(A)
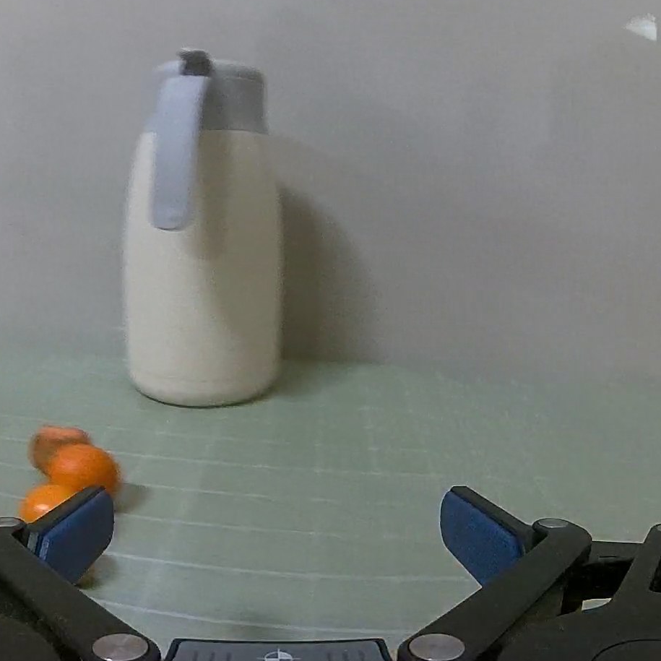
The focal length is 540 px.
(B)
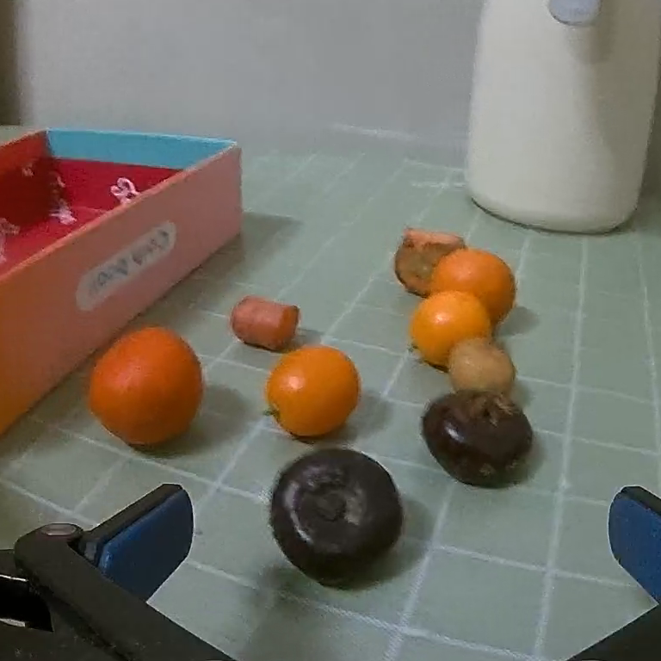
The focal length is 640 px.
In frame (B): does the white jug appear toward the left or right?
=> right
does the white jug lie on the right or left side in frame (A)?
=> left
